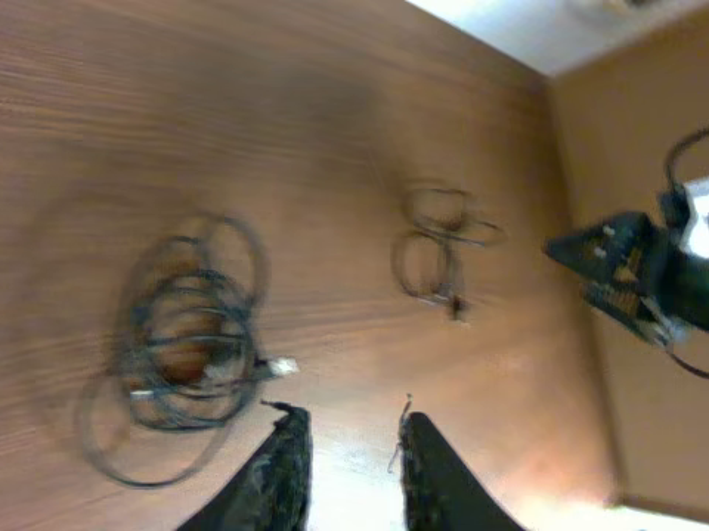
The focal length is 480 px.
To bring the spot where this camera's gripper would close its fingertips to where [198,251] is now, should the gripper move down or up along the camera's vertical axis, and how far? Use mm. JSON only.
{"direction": "up", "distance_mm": 45}

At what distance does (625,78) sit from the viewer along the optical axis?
851mm

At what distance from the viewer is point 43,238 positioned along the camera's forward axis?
0.30 m

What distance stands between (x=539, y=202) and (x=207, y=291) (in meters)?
0.63

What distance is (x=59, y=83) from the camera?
1.062 feet

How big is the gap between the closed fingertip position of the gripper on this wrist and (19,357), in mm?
274

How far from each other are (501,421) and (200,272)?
44.5 centimetres

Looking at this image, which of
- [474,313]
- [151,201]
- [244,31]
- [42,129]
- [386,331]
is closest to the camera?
[42,129]

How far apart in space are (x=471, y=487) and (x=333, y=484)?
1.287 feet

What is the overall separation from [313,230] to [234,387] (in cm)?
16.1

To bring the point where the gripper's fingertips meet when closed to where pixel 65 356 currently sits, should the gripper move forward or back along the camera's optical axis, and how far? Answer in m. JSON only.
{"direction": "forward", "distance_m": 0.204}

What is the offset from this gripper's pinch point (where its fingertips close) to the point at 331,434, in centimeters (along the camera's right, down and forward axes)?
(-2.2, 11.7, 33.4)

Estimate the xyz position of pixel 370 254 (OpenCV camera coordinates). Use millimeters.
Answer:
(16, -12, 502)

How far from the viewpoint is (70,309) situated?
30.5cm

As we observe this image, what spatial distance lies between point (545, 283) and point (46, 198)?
2.275 ft

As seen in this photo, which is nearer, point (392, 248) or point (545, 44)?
point (392, 248)

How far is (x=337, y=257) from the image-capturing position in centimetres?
47.0

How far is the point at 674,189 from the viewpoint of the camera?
416 mm

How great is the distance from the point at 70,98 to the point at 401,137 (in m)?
0.35

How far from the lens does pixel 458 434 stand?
55.3cm

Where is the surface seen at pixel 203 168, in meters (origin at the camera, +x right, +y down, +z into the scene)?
(-0.121, -0.077, 0.386)

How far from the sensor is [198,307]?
14.25 inches

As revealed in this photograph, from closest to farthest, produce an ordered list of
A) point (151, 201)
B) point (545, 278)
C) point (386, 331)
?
point (151, 201) → point (386, 331) → point (545, 278)

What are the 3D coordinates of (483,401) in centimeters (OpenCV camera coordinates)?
(16.3, 17.2, 59.9)

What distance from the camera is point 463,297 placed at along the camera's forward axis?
60.5 cm

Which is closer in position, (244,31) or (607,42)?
(244,31)

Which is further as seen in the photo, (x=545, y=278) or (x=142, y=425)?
(x=545, y=278)
